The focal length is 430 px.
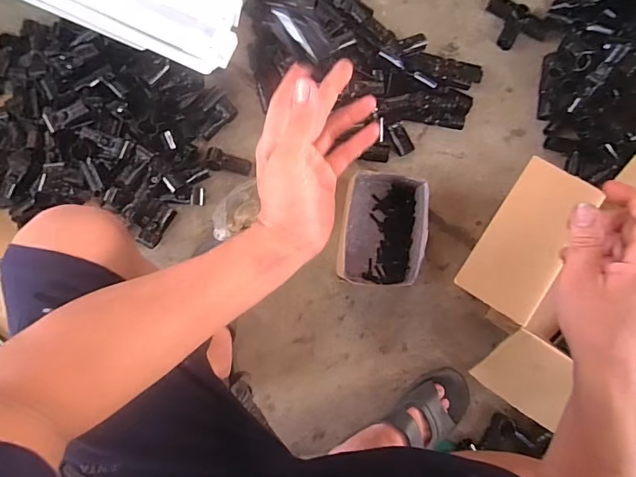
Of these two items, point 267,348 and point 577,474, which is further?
point 267,348

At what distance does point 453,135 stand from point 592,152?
0.265 m

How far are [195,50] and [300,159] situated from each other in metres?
0.411

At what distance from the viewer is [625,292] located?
12.45 inches

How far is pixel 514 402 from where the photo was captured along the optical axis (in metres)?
0.755

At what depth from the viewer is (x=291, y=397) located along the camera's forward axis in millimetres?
814

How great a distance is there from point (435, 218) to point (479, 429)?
1.375 ft

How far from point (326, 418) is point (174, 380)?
1.456 ft

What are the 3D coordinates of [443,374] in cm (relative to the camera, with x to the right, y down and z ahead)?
(24.2, 26.1, 82.2)

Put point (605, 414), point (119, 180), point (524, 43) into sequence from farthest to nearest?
1. point (524, 43)
2. point (119, 180)
3. point (605, 414)

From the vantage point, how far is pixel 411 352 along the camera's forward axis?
82.9 cm

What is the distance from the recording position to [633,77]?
0.772 meters

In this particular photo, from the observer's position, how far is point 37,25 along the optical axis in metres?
0.791

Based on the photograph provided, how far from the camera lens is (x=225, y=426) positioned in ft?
1.560

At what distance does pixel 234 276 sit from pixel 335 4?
0.672 m

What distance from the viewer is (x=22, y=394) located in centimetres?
29.5

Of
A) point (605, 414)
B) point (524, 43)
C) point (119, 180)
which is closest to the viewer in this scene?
point (605, 414)

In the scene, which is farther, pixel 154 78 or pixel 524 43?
pixel 524 43

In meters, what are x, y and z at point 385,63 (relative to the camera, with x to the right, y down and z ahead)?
(0.123, -0.319, 0.783)

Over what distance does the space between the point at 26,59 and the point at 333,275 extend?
687mm

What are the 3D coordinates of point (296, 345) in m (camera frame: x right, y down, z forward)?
(-0.041, 0.204, 0.818)

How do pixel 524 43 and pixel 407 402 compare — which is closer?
pixel 407 402

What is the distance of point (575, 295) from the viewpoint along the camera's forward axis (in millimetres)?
339
